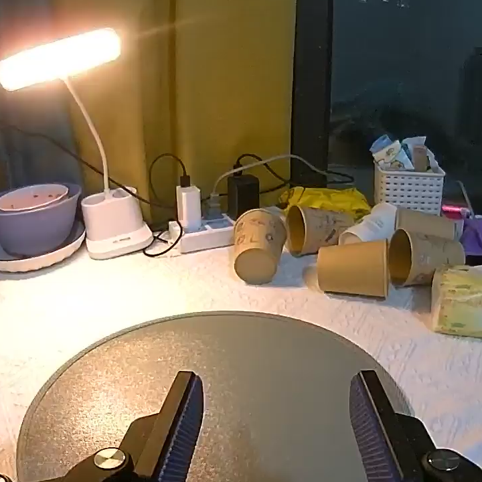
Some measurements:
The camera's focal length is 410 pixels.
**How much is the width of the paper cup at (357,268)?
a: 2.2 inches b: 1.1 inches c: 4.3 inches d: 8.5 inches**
a: 2.2 inches

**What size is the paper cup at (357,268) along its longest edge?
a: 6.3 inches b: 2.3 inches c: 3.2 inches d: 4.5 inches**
c: 3.2 inches

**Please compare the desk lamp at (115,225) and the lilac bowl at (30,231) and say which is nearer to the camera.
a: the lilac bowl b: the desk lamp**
a: the lilac bowl

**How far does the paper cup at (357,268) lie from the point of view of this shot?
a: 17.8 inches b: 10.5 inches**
a: 17.8 inches

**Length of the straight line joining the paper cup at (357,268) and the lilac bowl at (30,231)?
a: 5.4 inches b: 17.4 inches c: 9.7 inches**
b: 17.4 inches

